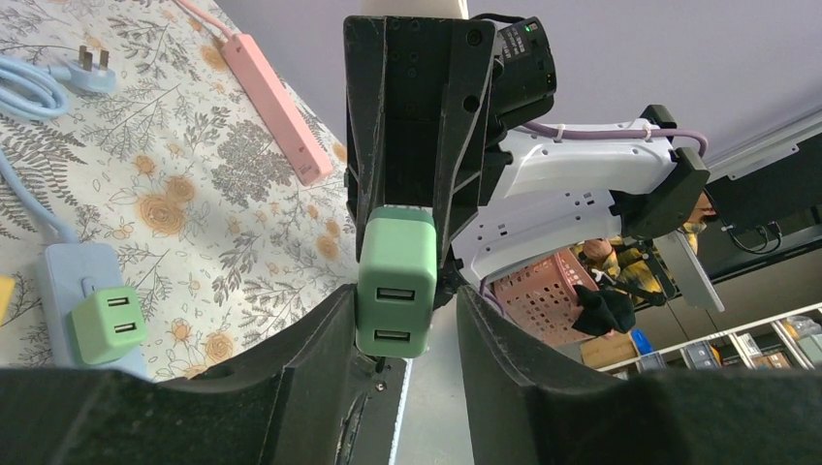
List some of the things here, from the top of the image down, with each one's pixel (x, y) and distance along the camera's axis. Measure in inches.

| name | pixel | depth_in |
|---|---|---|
| pink power strip | [310, 163] | 23.3 |
| blue power strip | [68, 274] | 11.5 |
| yellow object | [7, 284] | 10.5 |
| black cloth | [604, 311] | 35.1 |

